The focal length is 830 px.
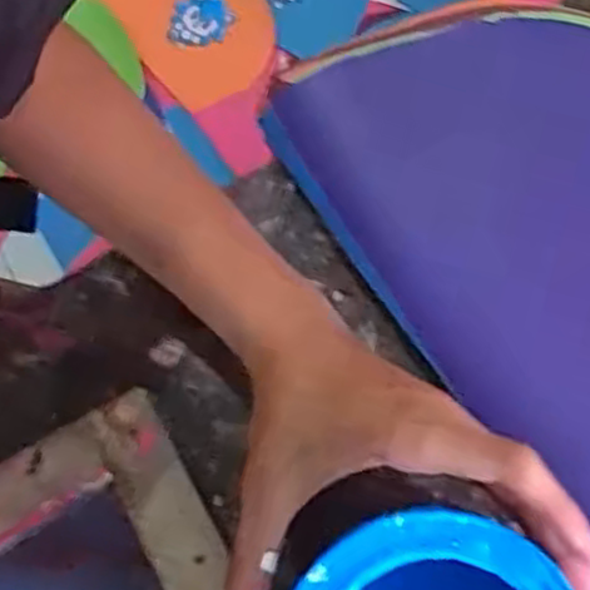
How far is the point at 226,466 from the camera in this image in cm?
44.5

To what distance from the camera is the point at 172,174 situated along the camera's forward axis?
412 mm

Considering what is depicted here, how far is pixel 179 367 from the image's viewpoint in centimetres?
45.7

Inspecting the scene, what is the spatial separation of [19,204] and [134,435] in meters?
0.214

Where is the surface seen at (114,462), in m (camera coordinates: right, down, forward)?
(-0.080, 0.074, 0.407)

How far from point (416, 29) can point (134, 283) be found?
0.213 m

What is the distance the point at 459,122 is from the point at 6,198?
28.6cm

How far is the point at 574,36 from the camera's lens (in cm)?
44.4

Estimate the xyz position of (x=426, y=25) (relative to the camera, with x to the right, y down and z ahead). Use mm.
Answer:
(76, -156, 459)

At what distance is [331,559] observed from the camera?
11.57 inches

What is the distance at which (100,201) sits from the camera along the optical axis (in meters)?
0.410

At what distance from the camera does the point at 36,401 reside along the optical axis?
46.3cm

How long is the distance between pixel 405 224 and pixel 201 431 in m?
0.176

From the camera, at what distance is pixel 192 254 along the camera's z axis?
1.300ft

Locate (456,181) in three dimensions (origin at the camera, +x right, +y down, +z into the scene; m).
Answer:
(0.101, -0.072, 0.506)

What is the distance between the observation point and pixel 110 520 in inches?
17.07
